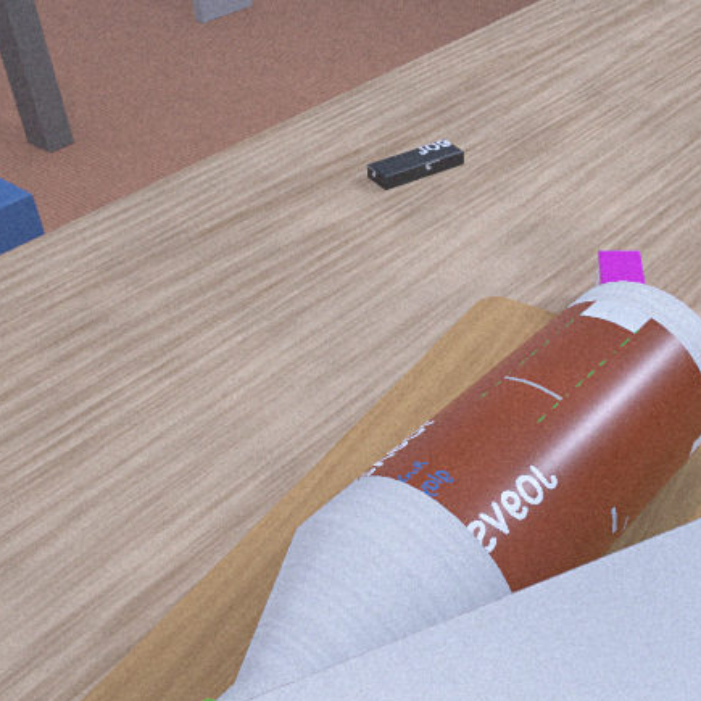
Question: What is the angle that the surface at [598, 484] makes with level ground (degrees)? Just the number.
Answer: 57

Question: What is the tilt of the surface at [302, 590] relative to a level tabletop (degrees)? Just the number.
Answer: 33

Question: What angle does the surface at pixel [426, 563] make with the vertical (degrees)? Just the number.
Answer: 65

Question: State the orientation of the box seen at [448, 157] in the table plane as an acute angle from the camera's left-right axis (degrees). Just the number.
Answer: 30

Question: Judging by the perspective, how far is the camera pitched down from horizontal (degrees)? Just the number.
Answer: 37

